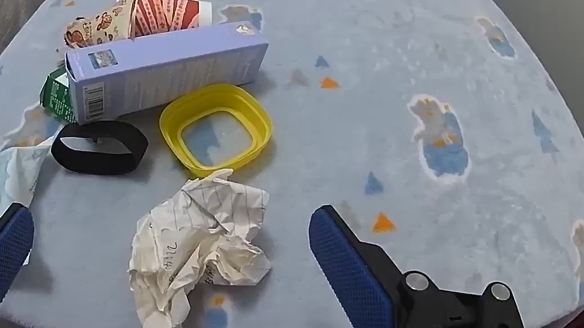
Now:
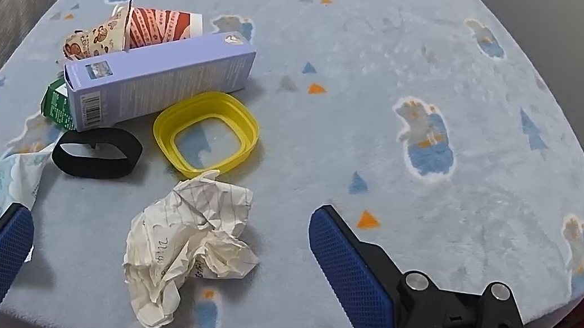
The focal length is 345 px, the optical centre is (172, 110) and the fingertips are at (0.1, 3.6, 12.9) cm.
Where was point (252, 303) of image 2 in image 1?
[263, 310]
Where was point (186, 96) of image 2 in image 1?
[194, 88]
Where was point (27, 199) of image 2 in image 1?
[24, 197]
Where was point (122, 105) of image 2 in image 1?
[126, 97]
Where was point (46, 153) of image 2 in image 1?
[45, 147]
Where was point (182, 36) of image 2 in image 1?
[190, 25]
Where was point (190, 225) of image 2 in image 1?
[200, 228]
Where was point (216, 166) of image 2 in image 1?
[227, 164]
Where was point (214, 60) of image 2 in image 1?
[223, 51]
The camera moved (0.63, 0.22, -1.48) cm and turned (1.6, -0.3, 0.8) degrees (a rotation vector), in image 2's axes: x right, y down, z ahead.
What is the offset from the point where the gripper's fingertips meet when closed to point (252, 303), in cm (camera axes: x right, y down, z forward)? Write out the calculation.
Same point in image 1: (263, 310)
Lens distortion: too large to triangulate
Depth by eye ≈ 17.4 cm
Right of the camera ≈ 4.6 cm
Down from the camera ≈ 11.2 cm
From the fingertips = (right, down, depth) - fingertips = (4.6, 11.2, 17.4) - (0.1, 3.6, 12.9) = (4.5, 7.6, 4.5) cm
If I closed now, would that point be between the fingertips? no
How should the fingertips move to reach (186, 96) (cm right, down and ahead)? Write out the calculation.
Same point in image 1: (194, 88)
Lens distortion: too large to triangulate
Depth by eye ≈ 27.5 cm
Right of the camera = (x - centre x) * depth / focal length = (186 - 172) * 27.5 / 345 = 1.1 cm
Down from the camera = (y - centre y) * depth / focal length = (96 - 110) * 27.5 / 345 = -1.1 cm
From the fingertips = (right, down, depth) - fingertips = (1.1, -1.1, 27.5) - (0.1, 3.6, 12.9) = (1.0, -4.7, 14.6) cm
If I closed now, would that point be between the fingertips? no
